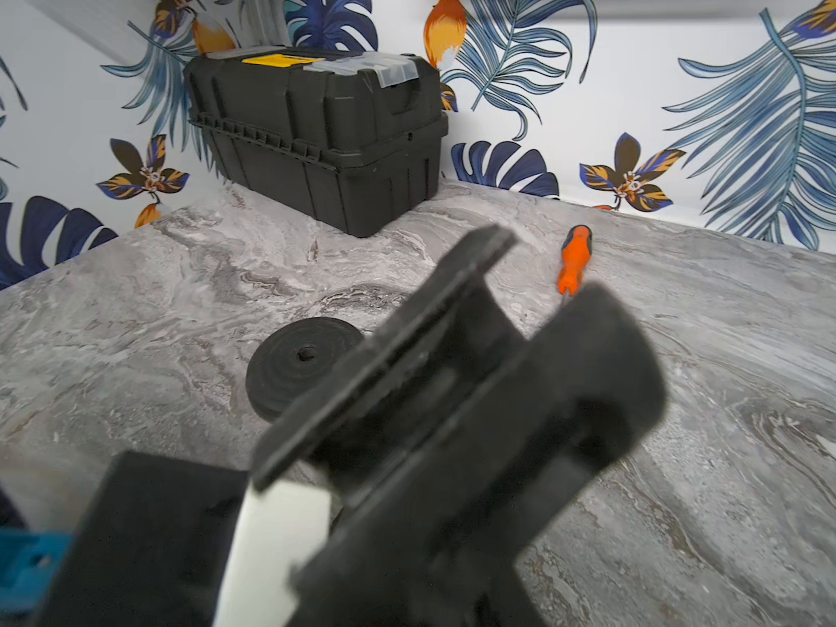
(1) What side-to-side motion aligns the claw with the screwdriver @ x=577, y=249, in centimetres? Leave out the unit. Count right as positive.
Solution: 18.0
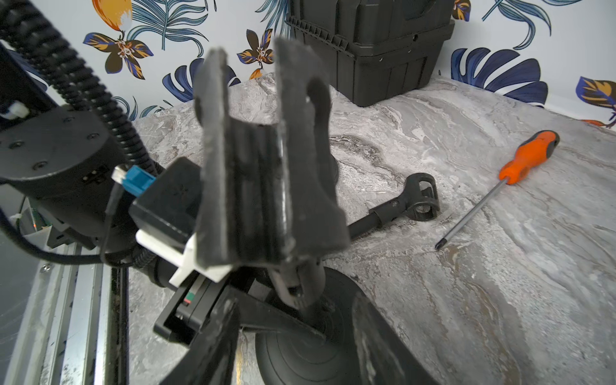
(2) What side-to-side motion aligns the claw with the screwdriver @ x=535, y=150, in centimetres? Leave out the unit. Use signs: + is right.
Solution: 31.9
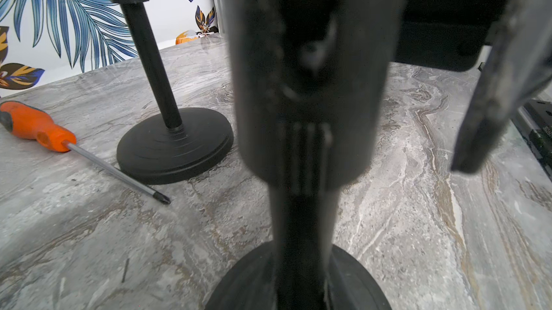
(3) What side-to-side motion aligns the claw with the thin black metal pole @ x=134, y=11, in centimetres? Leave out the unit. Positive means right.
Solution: -12.9
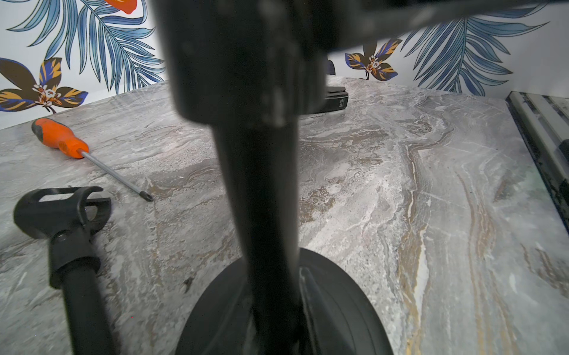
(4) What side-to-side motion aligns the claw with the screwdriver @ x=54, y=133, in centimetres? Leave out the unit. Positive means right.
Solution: -29.2
